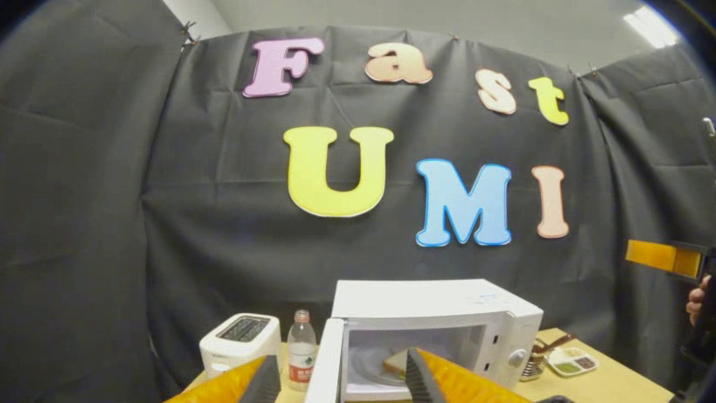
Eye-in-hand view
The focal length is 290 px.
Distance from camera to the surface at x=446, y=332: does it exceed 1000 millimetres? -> No
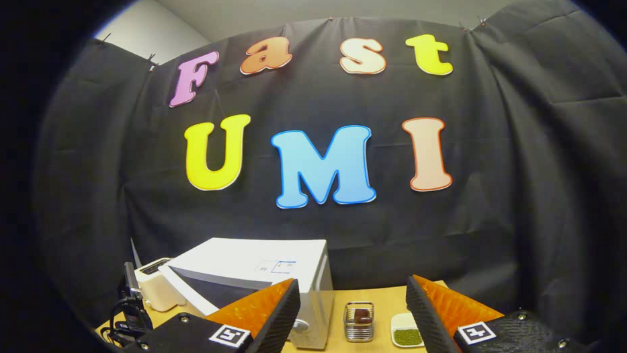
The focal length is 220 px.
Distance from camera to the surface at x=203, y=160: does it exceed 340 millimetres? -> Yes
